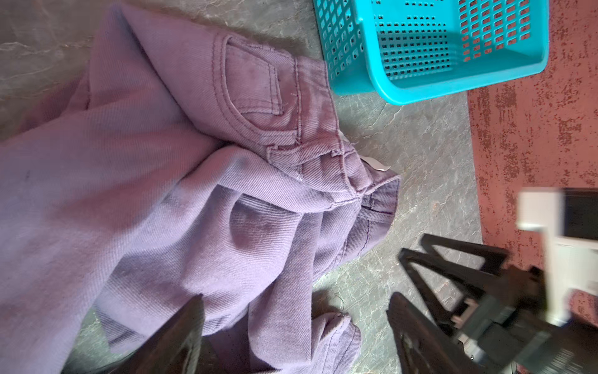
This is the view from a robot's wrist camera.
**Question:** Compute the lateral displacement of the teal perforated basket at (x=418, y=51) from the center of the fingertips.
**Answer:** right 20.3 centimeters

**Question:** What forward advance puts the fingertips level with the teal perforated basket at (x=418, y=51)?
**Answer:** 33.3 centimeters

